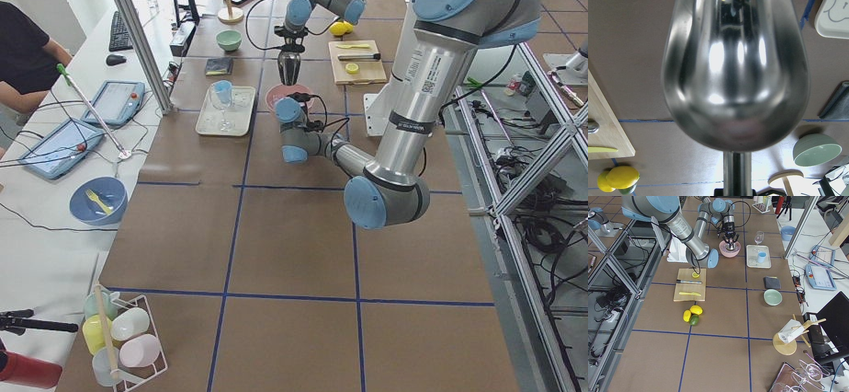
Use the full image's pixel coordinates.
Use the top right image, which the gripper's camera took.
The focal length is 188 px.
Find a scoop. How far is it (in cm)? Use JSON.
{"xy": [735, 73], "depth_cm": 11.5}
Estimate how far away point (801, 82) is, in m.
0.140
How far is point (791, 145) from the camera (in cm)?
59.9
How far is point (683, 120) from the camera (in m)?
0.123
